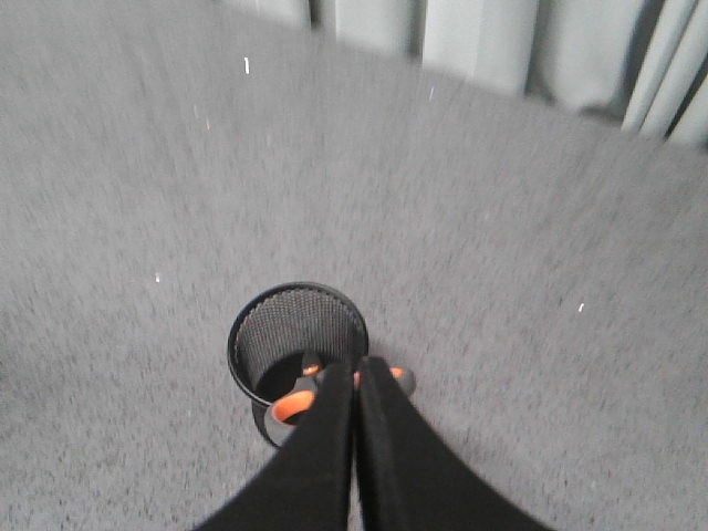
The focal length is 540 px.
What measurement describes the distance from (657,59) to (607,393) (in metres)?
0.344

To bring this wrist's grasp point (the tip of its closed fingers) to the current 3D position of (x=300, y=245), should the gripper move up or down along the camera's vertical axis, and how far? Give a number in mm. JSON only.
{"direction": "up", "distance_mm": 40}

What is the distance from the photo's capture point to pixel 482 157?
0.586 metres

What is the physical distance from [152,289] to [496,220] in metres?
0.327

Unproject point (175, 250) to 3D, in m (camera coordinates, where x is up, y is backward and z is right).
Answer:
(0.003, -0.500, -0.169)

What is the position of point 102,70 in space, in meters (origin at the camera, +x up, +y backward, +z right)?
(0.223, -0.662, -0.310)

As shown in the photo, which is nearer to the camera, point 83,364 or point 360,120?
point 83,364

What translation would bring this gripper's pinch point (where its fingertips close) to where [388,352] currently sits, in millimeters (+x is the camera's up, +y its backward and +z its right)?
(-49, -326, 24)

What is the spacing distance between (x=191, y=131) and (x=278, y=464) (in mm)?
579

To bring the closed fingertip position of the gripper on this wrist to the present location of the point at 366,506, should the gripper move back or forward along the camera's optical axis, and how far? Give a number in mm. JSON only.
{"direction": "back", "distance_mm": 19}

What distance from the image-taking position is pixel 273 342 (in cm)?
39.1

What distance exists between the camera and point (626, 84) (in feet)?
2.050

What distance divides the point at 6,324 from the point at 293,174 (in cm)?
28.8

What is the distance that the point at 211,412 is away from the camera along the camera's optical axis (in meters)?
0.407

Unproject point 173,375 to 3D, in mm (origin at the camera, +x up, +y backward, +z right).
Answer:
(-95, -424, -144)

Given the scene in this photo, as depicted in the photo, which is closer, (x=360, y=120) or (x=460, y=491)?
(x=460, y=491)

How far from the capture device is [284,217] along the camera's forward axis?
1.739 feet

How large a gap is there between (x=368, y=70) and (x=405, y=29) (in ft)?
0.221

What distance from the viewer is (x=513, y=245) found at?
51.5cm

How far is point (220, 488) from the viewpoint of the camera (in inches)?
14.74

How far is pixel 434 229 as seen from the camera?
52.5 centimetres

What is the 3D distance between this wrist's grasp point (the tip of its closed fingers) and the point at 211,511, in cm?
30.1

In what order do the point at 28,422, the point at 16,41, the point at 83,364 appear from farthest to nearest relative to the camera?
1. the point at 16,41
2. the point at 83,364
3. the point at 28,422

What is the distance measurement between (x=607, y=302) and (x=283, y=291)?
0.960 ft

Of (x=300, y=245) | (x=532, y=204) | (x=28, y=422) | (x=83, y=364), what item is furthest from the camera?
(x=532, y=204)

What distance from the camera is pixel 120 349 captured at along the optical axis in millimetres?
438

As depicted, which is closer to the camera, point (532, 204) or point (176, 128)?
point (532, 204)
